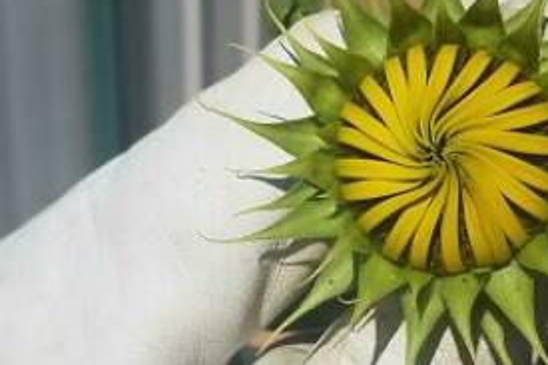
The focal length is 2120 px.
Operator: Hey, which is nearer the camera, the point at (423, 196) or the point at (373, 344)?
Robot: the point at (423, 196)
Operator: The flower center at pixel (449, 158) — depth? No need to be exact.
Robot: 0.41 m
Operator: From where this photo was taken, how far away is the point at (8, 302)? No need to be exact.
Robot: 0.53 m
Operator: Range to the point at (148, 202)? No need to be exact.
Robot: 0.50 m
Operator: distance from the point at (423, 196) to the flower center at pixel (449, 158)? No need to be exact.
Robot: 0.01 m
